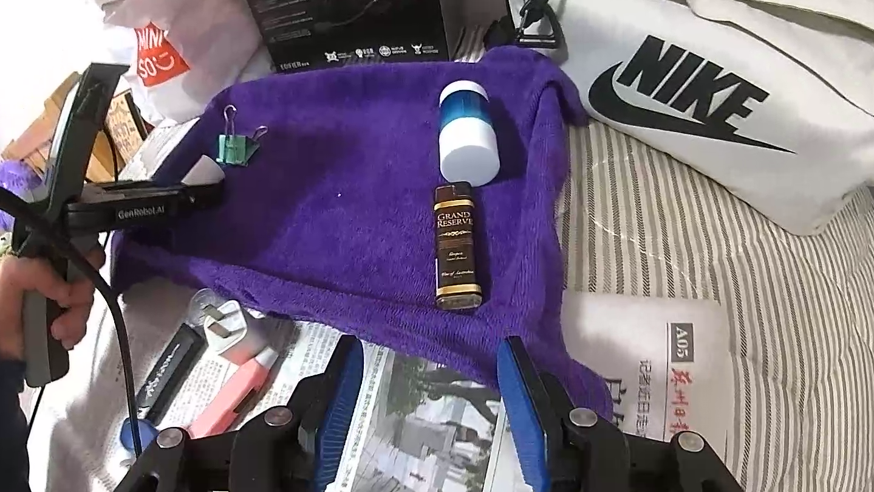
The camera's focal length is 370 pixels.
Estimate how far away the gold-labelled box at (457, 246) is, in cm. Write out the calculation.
True span ≈ 2.2 cm
Endpoints: (434, 247), (475, 246)
Apparent span = sqrt((475 - 434)^2 + (247 - 246)^2) = 41 px
Depth = focal length * true span / apparent span = 370 * 2.2 / 41 = 19.9 cm
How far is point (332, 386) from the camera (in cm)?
8.9
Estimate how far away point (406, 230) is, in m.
0.22
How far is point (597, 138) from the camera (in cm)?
24.7
